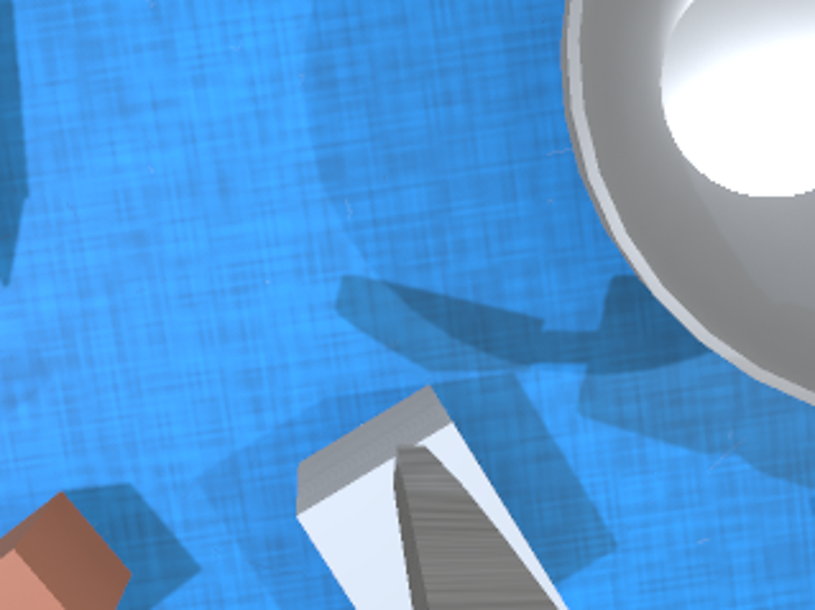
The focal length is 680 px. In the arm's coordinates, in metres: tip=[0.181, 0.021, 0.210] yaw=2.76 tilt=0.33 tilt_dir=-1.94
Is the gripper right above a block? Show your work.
Block: at (366, 519)
Going straight down, the gripper lands at: (241, 335)
Error right in the picture ≈ 0.041 m
Error up in the picture ≈ -0.047 m
Picture right, in the arm's axes = (cos(yaw), sin(yaw)) = (cos(2.76), sin(2.76)) = (-0.928, 0.372)
Picture up, in the arm's axes = (-sin(yaw), cos(yaw)) = (-0.372, -0.928)
Move = error right × picture right + error up × picture up = 0.041 × (-0.928, 0.372) + (-0.047) × (-0.372, -0.928) = (-0.021, 0.059) m
Goal = tip + move = (0.181, 0.021) + (-0.021, 0.059) = (0.160, 0.080) m
Distance to move = √((-0.021)² + 0.059²) = 0.063 m
Lined up (within 0.02 m)? 0.063 ≥ 0.02, so no
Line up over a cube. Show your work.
Cube: at (26, 608)
Going straight down, the gripper lands at: (241, 335)
Error right in the picture ≈ -0.062 m
Error up in the picture ≈ -0.074 m
Picture right, in the arm's axes = (cos(yaw), sin(yaw)) = (cos(2.76), sin(2.76)) = (-0.928, 0.372)
Picture up, in the arm's axes = (-sin(yaw), cos(yaw)) = (-0.372, -0.928)
Move = error right × picture right + error up × picture up = -0.062 × (-0.928, 0.372) + (-0.074) × (-0.372, -0.928) = (0.085, 0.046) m
Goal = tip + move = (0.181, 0.021) + (0.085, 0.046) = (0.266, 0.067) m
Distance to move = √(0.085² + 0.046²) = 0.097 m
Lined up before the move (within 0.02 m)? 0.097 ≥ 0.02, so no
